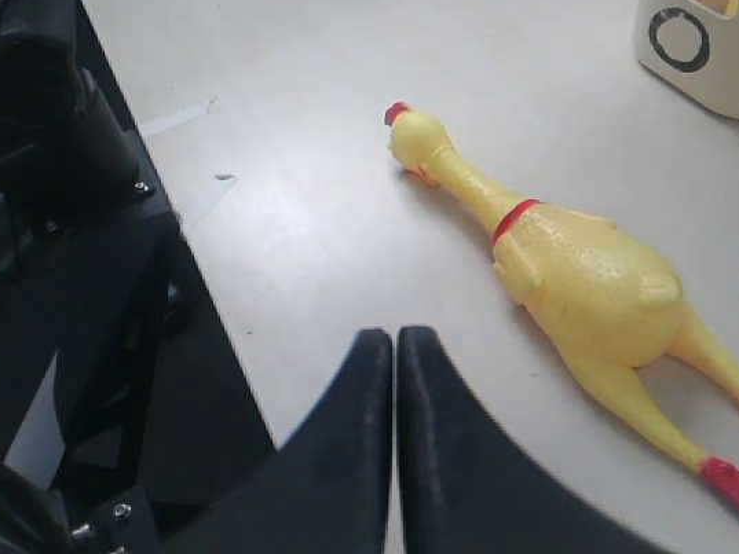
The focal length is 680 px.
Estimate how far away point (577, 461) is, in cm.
39.7
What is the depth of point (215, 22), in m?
0.742
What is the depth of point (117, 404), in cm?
56.0
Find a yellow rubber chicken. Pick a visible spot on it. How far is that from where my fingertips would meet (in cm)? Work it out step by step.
Where the fingertips would meet: pixel (390, 376), depth ~ 12.0 cm
Yellow rubber chicken: pixel (606, 296), depth ~ 39.2 cm
Ahead = object depth - fingertip depth = 39.2 - 12.0 = 27.2 cm
Right of the fingertips ~ 12.3 cm
Down from the fingertips ~ 2.6 cm
Straight-line distance = sqrt(ahead**2 + right**2 + down**2) = sqrt(27.2**2 + 12.3**2 + 2.6**2) = 30.0 cm
